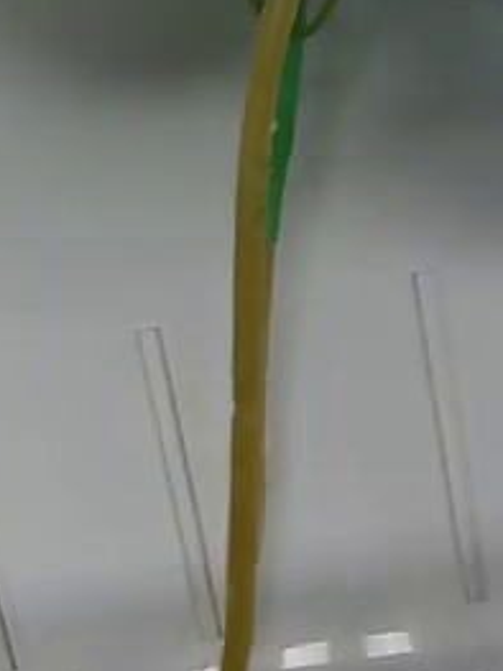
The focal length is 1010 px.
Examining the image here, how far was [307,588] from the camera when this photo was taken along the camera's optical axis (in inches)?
8.86

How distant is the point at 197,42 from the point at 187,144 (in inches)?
0.80

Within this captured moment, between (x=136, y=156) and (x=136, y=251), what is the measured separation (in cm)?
2.0

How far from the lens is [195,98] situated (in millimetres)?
209

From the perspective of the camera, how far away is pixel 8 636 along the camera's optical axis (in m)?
0.23

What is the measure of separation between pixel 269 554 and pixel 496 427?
5.7 centimetres

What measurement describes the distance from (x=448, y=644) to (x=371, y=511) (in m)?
0.04

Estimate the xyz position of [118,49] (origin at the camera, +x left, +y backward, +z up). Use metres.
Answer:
(0.027, -0.208, 0.059)

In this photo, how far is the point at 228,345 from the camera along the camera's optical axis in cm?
21.7

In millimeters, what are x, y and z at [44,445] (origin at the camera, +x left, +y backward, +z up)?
(47, -222, -25)

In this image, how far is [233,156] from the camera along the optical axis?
0.693 feet

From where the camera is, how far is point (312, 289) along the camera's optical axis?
0.21 meters

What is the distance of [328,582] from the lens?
22.5 centimetres

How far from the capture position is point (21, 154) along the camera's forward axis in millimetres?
212

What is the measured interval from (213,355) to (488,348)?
58 millimetres

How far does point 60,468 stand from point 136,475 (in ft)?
0.06

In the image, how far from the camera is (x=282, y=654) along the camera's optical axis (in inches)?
8.96

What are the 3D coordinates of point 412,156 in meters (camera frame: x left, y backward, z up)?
(-0.032, -0.210, 0.036)
